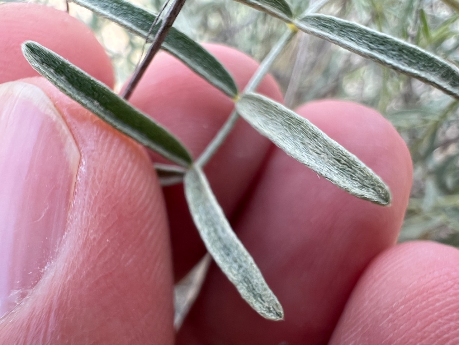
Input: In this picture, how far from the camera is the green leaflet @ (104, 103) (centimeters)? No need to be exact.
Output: 4 cm
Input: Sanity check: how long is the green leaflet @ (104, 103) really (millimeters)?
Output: 19 mm
